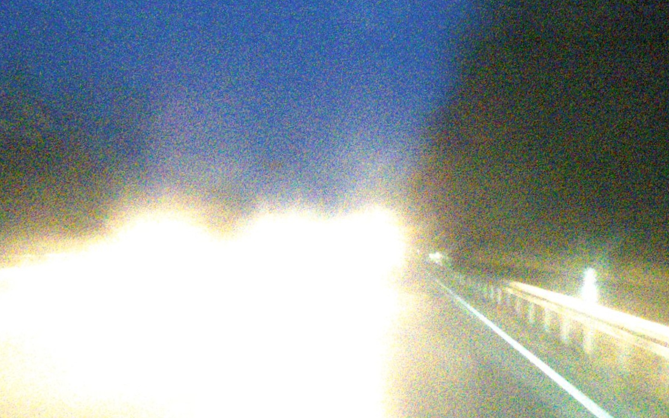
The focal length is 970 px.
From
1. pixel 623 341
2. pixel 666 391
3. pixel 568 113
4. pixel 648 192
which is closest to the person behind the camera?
pixel 666 391

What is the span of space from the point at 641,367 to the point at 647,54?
14301 millimetres

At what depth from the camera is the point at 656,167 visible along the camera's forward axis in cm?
2472

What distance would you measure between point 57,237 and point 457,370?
19.7 feet

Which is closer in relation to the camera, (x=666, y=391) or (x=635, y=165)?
(x=666, y=391)

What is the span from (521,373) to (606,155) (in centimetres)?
2302

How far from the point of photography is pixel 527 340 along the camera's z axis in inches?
602

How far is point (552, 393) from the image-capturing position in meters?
9.93

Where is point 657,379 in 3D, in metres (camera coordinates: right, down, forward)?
(3.64, 1.83, 10.58)

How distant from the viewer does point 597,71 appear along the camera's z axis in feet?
85.9

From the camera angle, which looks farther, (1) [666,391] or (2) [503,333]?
(2) [503,333]

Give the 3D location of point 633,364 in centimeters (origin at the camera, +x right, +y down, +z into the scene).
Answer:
(374, 185, 1182)

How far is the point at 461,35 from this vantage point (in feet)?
118

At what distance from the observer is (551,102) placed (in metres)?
34.7

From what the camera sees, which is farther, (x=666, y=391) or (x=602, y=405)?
(x=666, y=391)

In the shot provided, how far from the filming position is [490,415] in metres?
8.69

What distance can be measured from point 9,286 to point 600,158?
2384cm

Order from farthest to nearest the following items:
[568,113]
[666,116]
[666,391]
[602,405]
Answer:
[568,113] → [666,116] → [666,391] → [602,405]

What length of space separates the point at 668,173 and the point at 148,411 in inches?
691

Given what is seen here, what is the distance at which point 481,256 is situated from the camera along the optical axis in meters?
47.6

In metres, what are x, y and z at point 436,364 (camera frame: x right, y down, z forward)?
(1.30, 1.89, 12.27)

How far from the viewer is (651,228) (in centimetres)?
2236

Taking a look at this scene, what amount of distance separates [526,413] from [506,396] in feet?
3.25
